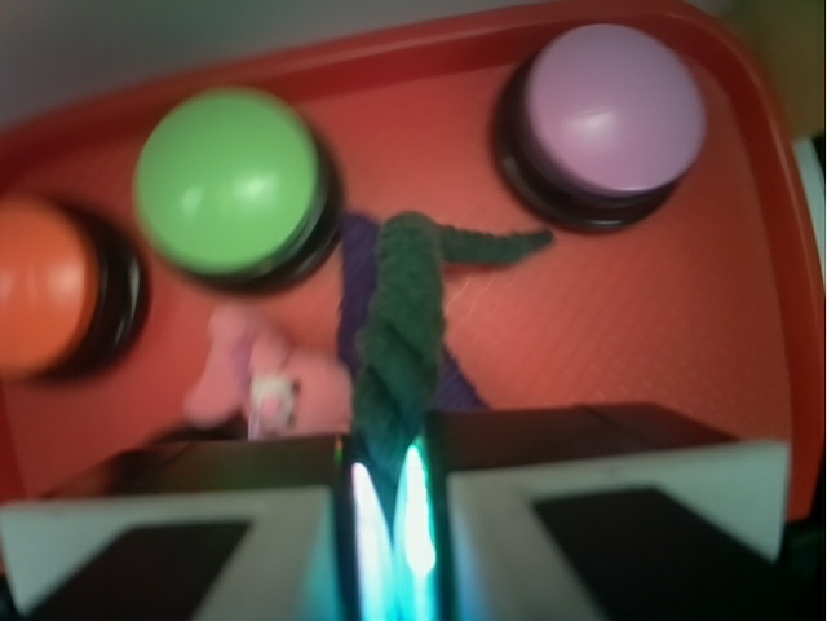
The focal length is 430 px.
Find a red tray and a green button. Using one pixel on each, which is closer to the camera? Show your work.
Red tray: at (690, 311), depth ≈ 19.0 cm
Green button: at (228, 164), depth ≈ 15.8 cm
Compare the depths: 15.8 < 19.0
Closer: green button
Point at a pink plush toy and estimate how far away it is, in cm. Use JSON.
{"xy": [291, 391], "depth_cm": 15.1}
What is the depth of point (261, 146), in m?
0.159
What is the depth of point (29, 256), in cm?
15.9
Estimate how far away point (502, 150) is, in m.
0.178
